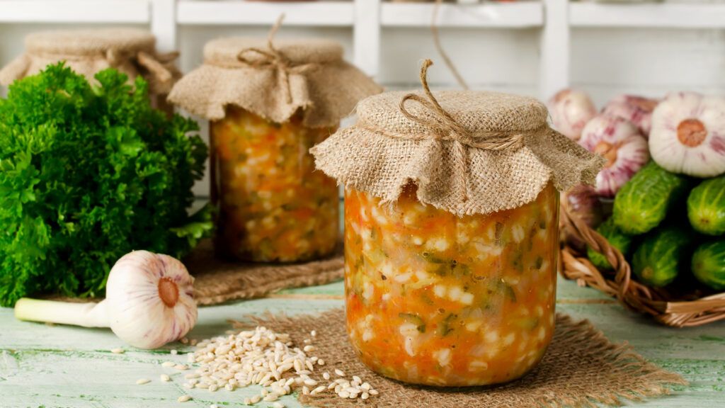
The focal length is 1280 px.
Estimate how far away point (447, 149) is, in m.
0.55
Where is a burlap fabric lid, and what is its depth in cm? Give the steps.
Position in the image: (454, 150)
Edges: (315, 146), (600, 156)
Size in pixels = √((600 − 315)² + (156 − 146)²) = 285 px
True size ≈ 12.3 cm
Distance = focal length × true size ÷ size in pixels = 1280 × 12.3 ÷ 285 = 55.2 cm
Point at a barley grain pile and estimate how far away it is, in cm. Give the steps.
Position in the image: (267, 367)
Edges: (163, 363), (376, 390)
Size in pixels = √((376 − 163)² + (390 − 363)²) = 215 px
True size ≈ 10.2 cm
Distance = focal length × true size ÷ size in pixels = 1280 × 10.2 ÷ 215 = 60.7 cm
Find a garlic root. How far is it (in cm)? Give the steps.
Position in the image: (131, 302)
Edges: (15, 316), (192, 295)
Size in pixels = √((192 − 15)² + (316 − 295)²) = 178 px
True size ≈ 8.8 cm
Distance = focal length × true size ÷ size in pixels = 1280 × 8.8 ÷ 178 = 63.3 cm
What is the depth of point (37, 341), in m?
0.64
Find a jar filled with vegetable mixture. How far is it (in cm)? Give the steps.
Position in the image: (452, 233)
Edges: (430, 63), (449, 385)
Size in pixels = √((449 − 430)² + (385 − 63)²) = 323 px
True size ≈ 14.2 cm
Distance = focal length × true size ÷ size in pixels = 1280 × 14.2 ÷ 323 = 56.3 cm
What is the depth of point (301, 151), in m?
0.75
